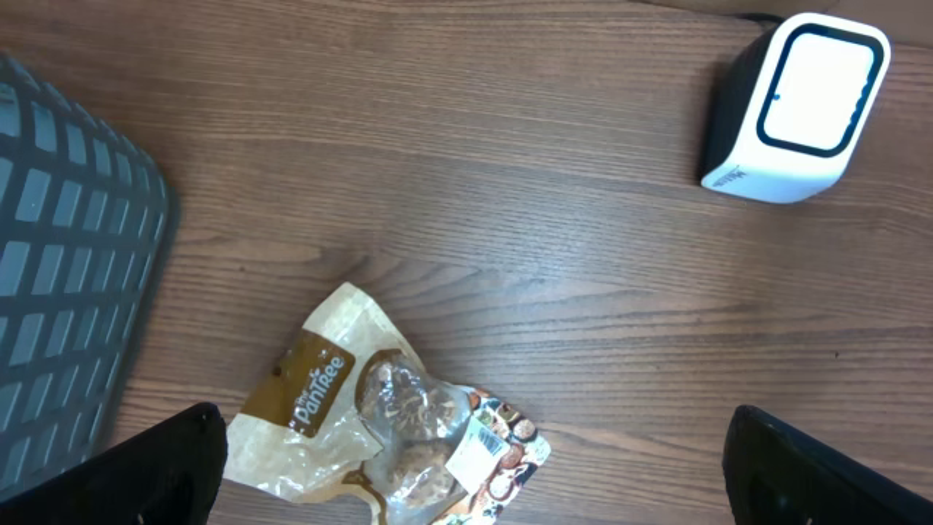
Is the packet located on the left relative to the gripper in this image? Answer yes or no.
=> yes
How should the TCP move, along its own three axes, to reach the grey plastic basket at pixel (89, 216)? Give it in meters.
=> left 0.222 m, down 0.024 m and forward 0.187 m
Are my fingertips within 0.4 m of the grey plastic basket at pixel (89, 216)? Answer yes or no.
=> yes
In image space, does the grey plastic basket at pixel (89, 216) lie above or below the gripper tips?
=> above
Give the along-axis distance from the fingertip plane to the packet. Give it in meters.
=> about 0.187 m
